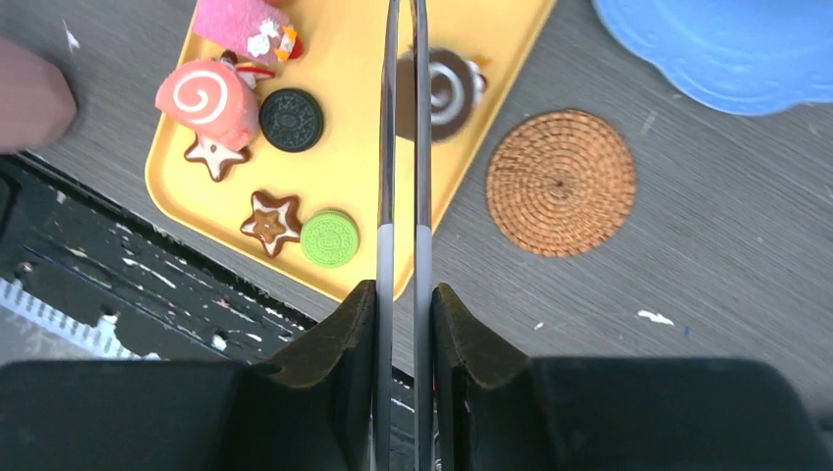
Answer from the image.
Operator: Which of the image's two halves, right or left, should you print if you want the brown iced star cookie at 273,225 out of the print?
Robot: Right.
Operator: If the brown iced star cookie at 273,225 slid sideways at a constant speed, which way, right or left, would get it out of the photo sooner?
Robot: Left.
